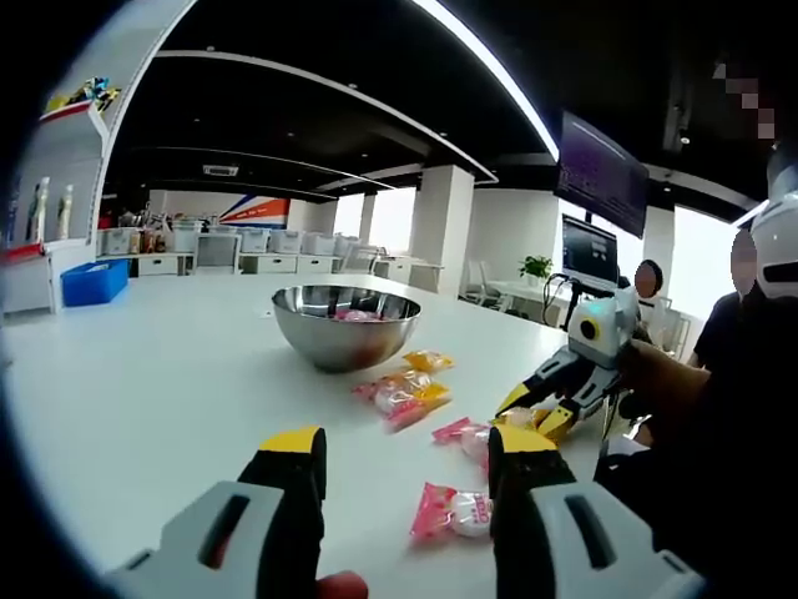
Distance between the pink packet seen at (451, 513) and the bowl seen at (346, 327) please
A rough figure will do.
The segment joining the pink packet seen at (451, 513) and the bowl seen at (346, 327) has a length of 19 cm.
